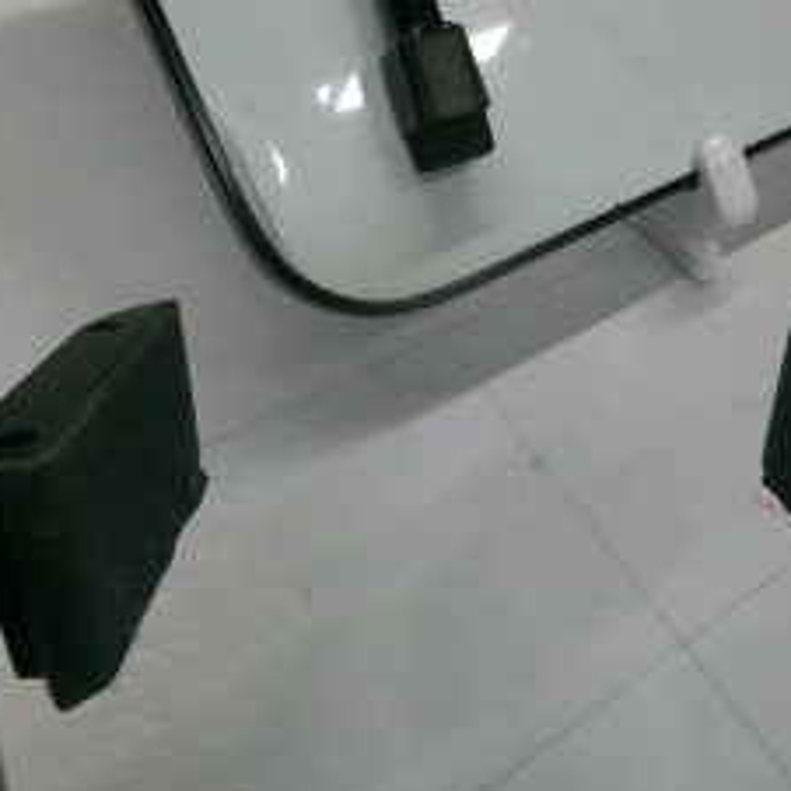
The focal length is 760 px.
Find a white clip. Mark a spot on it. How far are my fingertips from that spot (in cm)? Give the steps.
Where the fingertips would meet: pixel (471, 387), depth ≈ 10.8 cm
White clip: pixel (698, 215), depth ≈ 19.5 cm
Ahead = object depth - fingertip depth = 19.5 - 10.8 = 8.7 cm
Right of the fingertips ≈ 6.2 cm
Down from the fingertips ≈ -4.8 cm
Straight-line distance = √(ahead² + right² + down²) = √(8.7² + 6.2² + (-4.8)²) = 11.7 cm
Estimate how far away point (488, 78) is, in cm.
16.2
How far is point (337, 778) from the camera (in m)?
0.139
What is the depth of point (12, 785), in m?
0.134
